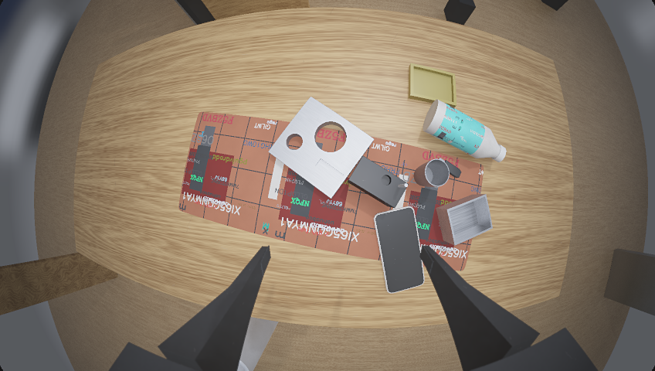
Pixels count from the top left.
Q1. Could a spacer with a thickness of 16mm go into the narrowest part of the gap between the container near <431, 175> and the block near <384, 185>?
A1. Yes

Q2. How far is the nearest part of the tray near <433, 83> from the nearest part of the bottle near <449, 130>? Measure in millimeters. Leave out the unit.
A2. 12

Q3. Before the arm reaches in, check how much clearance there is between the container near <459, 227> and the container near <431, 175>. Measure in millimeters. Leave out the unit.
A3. 40

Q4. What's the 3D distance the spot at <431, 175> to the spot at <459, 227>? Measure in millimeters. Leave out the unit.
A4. 108

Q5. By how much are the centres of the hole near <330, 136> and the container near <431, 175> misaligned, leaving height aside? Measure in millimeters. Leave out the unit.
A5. 167

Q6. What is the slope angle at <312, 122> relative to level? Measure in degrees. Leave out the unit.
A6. 0

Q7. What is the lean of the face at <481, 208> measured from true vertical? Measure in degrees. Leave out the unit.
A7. 0

